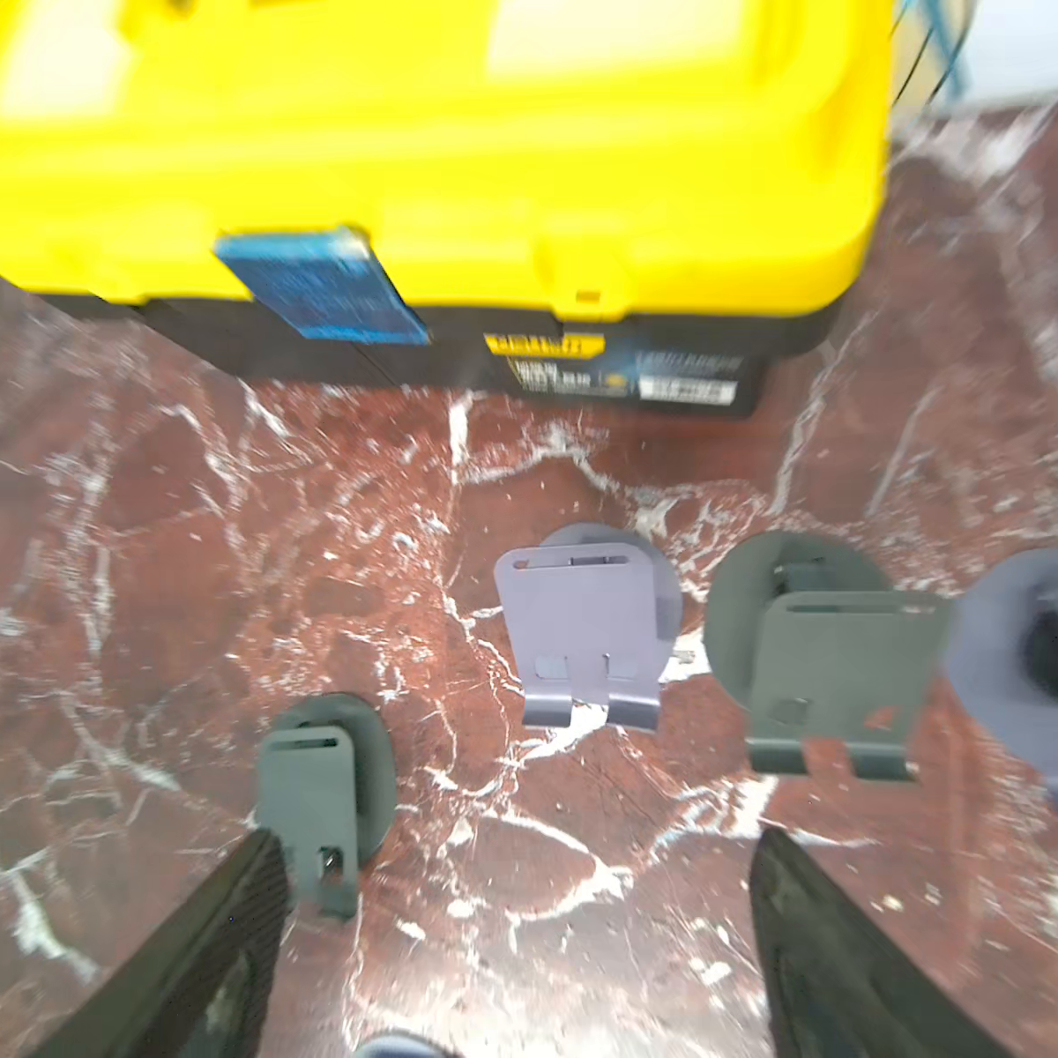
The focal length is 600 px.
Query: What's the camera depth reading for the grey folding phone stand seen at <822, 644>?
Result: 206mm
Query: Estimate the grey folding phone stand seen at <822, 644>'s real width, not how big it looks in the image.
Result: 93mm
